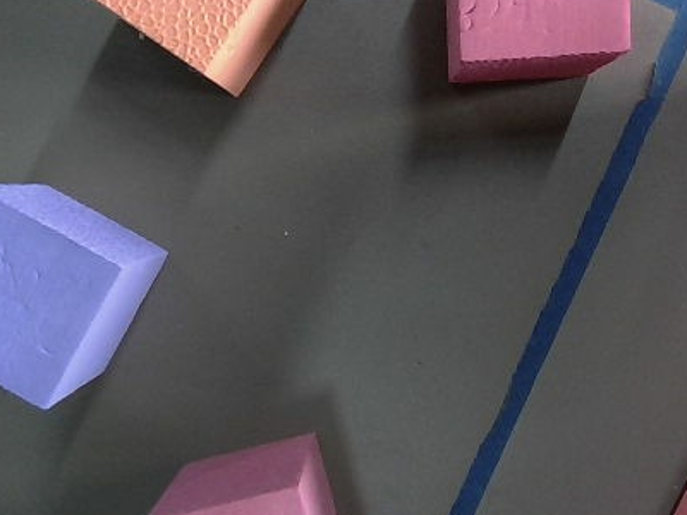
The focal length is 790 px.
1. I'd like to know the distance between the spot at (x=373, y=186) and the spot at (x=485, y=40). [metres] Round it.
Approx. 0.09 metres
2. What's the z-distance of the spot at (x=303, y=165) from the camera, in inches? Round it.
Approx. 13 inches
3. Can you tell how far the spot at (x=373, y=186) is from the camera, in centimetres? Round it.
Approx. 34 centimetres
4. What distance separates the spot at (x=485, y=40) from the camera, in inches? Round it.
Approx. 11 inches
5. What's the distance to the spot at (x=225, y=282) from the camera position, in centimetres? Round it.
Approx. 34 centimetres
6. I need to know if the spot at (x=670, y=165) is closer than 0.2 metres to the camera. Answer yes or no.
No
